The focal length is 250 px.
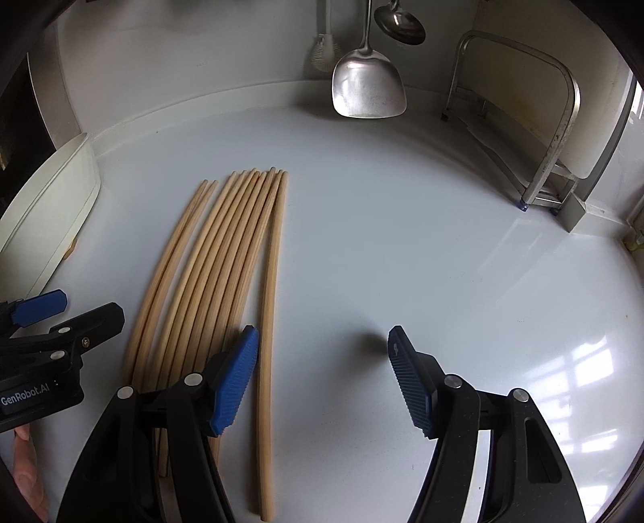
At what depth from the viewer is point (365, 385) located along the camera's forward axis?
4.37 inches

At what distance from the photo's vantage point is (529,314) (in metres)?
0.128

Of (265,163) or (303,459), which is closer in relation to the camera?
(303,459)

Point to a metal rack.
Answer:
(535, 133)

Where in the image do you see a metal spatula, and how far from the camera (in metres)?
(368, 84), 0.225 metres

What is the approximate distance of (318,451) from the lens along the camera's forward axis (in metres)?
0.093

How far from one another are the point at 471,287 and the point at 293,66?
1.181 feet

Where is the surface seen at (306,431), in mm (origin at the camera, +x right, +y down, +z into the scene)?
(-8, 74, 98)

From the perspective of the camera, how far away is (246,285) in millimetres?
138

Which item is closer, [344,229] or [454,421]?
[454,421]

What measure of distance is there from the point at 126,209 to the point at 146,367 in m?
0.172

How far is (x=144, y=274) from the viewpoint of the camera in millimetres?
145

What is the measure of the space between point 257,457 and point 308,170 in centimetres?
21.1

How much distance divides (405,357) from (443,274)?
3.06 inches

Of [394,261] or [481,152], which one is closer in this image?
[394,261]

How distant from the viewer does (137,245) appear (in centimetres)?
16.0

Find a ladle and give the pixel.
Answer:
[400, 24]

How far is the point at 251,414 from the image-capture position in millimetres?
101

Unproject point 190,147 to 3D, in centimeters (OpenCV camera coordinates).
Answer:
(-16.4, -15.6, 24.5)

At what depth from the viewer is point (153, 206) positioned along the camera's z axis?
0.185 meters
